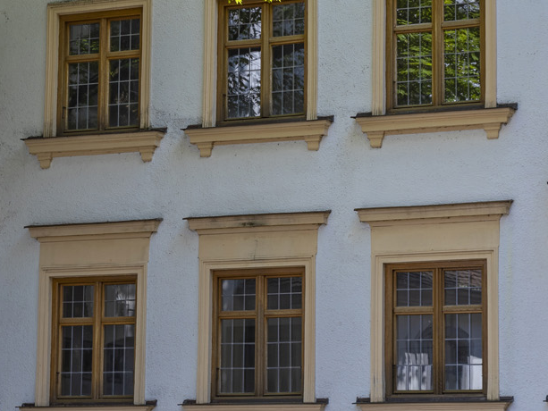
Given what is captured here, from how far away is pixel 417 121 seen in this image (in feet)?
49.8

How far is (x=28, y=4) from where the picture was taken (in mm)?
17185

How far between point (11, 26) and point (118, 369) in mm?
4181

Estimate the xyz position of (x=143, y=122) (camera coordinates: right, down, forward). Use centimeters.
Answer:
(-144, -91, 1647)

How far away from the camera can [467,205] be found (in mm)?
14878

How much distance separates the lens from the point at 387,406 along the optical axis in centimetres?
1479

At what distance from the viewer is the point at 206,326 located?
15802 millimetres

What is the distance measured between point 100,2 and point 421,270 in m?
4.86

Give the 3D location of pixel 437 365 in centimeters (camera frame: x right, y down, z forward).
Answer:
(163, 160, 1494)

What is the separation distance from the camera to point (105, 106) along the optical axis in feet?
55.0

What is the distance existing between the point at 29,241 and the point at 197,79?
2641 mm

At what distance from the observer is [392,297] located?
15.2m

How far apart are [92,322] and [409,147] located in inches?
159

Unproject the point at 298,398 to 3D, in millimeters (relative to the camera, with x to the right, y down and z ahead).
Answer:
(248, 1974, 15333)

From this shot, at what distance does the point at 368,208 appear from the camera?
15.3 meters

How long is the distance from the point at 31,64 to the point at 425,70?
182 inches

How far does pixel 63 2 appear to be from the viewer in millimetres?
17026

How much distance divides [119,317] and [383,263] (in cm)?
309
